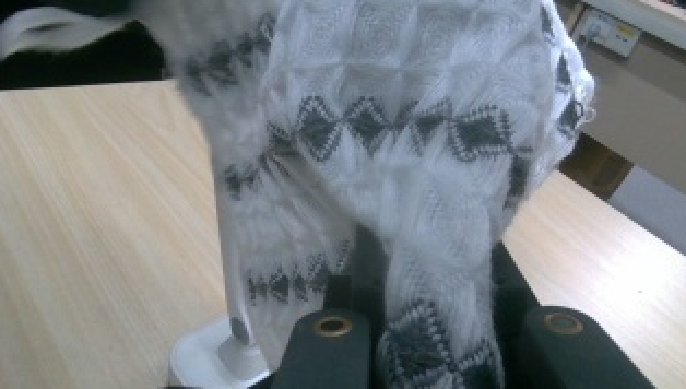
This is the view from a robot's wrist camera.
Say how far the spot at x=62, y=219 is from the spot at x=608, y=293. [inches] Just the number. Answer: 15.4
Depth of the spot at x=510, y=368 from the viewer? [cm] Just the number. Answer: 7.4
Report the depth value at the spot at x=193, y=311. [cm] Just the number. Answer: 26.1
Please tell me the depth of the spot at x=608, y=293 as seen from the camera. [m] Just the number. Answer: 0.362
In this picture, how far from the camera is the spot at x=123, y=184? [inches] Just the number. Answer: 13.0
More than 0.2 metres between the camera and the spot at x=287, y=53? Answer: No.
